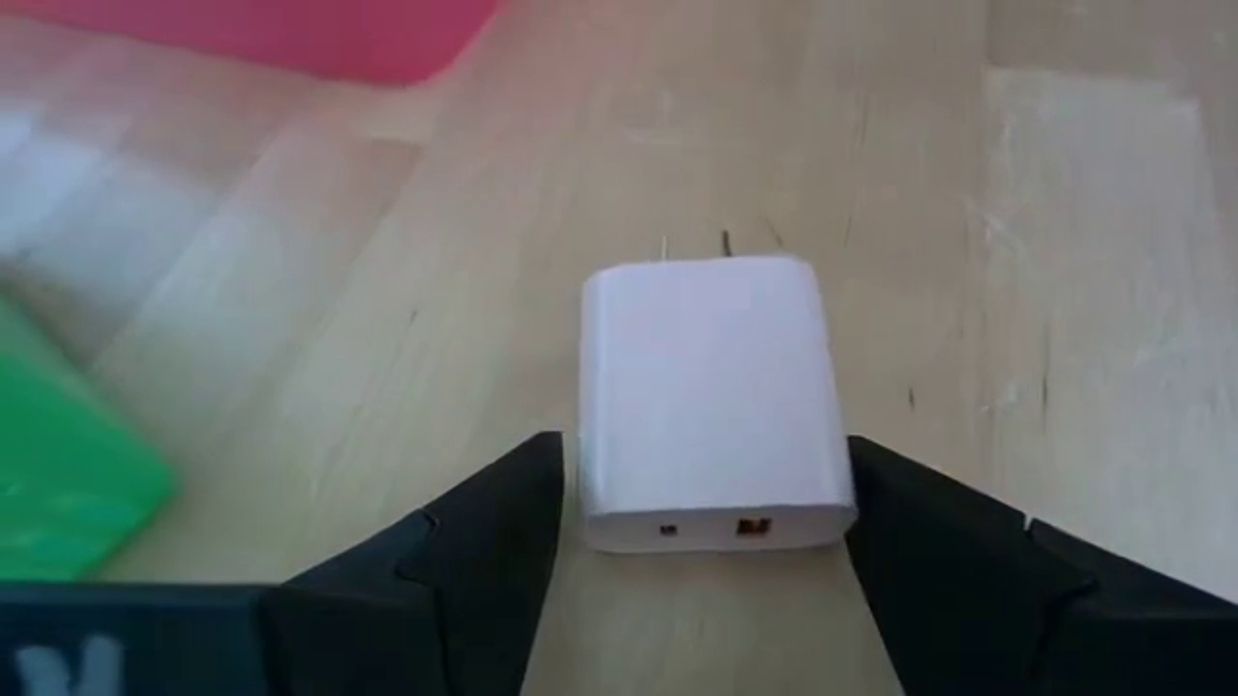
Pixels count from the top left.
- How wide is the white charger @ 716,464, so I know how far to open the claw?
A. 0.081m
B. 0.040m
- B. 0.040m
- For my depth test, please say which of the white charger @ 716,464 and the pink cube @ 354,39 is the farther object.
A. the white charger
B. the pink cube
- B. the pink cube
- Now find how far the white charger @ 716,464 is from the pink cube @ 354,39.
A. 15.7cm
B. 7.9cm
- A. 15.7cm
